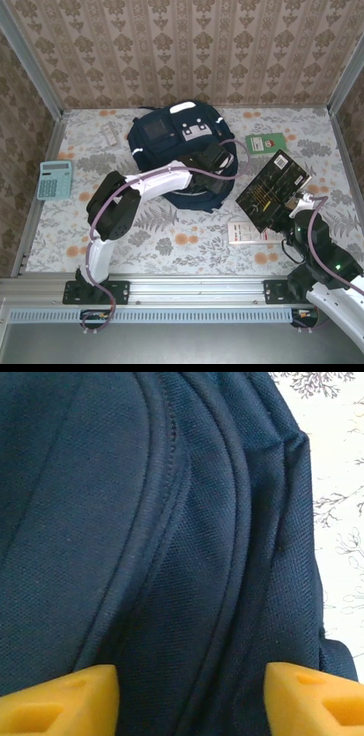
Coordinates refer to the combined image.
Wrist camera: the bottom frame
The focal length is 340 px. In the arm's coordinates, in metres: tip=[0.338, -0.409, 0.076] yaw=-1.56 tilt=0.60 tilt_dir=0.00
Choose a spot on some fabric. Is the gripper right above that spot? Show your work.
Fabric: at (124, 518)
Going straight down, the gripper lands at: (194, 674)
Offset right in the image ≈ -0.019 m
Offset up in the image ≈ 0.043 m
Image right, in the arm's axes = (cos(yaw), sin(yaw)) = (cos(-1.56), sin(-1.56)) = (0.011, -1.000)
Image up, in the arm's axes = (-sin(yaw), cos(yaw)) = (1.000, 0.011)
Move = offset right × image right + offset up × image up = -0.019 × (0.011, -1.000) + 0.043 × (1.000, 0.011) = (0.043, 0.019) m
Goal = tip + move = (0.338, -0.409) + (0.043, 0.019) = (0.381, -0.390) m
Distance to move = √(0.043² + 0.019²) = 0.047 m
Lined up (within 0.02 m)? 0.047 ≥ 0.02, so no
